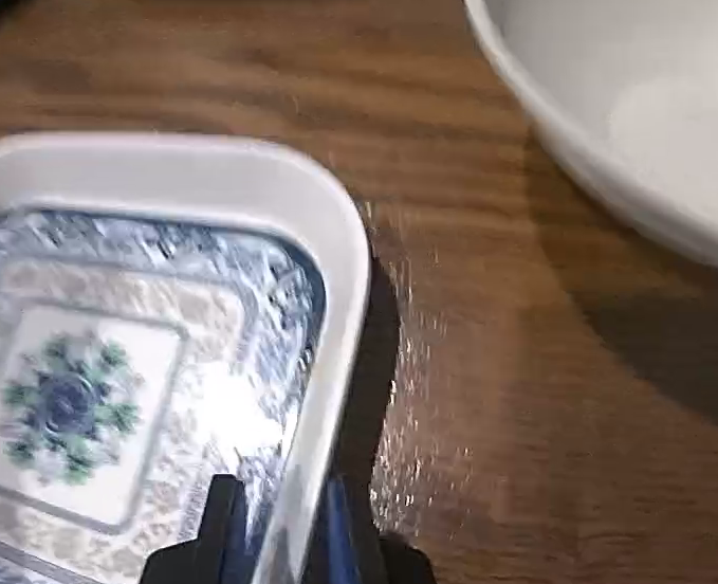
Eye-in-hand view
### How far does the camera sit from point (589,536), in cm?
13.5 centimetres

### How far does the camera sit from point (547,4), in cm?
17.1 centimetres

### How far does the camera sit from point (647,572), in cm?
12.9 centimetres

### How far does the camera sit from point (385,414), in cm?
15.3 centimetres

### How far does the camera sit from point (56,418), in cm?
15.6 centimetres

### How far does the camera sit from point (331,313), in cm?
15.5 centimetres

